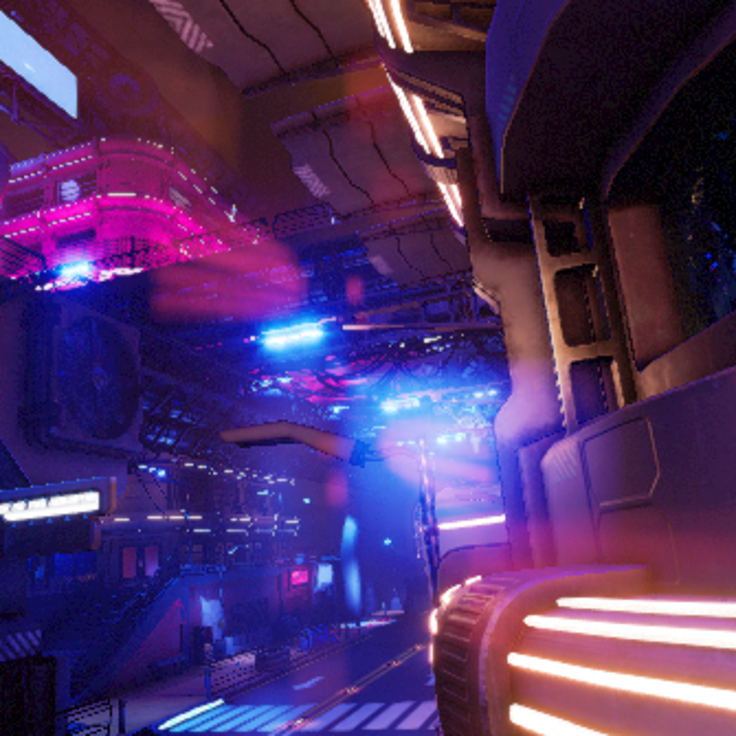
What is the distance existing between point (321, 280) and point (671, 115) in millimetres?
30085

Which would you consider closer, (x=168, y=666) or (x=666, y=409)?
(x=666, y=409)

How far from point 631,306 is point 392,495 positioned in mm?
58553

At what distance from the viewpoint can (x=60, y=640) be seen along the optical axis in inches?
1379

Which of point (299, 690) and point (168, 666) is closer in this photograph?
point (299, 690)

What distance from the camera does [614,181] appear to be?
3.82 meters

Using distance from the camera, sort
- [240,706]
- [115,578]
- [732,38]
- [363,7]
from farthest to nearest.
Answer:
[115,578] > [240,706] > [363,7] > [732,38]

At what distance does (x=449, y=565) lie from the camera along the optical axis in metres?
4.63

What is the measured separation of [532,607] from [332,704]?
2578 cm

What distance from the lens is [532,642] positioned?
2.20 metres

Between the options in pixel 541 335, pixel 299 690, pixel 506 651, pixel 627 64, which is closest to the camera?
pixel 506 651

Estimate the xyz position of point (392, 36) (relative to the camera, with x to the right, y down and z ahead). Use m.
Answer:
(0.18, -2.58, 5.52)

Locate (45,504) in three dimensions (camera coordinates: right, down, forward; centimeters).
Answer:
(-787, 333, 1682)

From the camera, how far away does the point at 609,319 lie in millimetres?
4001

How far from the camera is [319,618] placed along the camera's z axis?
56.4 meters

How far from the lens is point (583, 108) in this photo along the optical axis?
3.54 metres

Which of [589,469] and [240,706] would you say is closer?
[589,469]

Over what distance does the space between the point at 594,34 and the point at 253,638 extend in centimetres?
4481

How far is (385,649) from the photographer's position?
38.8 m

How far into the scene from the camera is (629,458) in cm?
260

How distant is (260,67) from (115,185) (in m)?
45.5

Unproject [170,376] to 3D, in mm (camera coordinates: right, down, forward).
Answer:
(-7776, 368, 27284)

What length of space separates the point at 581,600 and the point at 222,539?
55219 millimetres
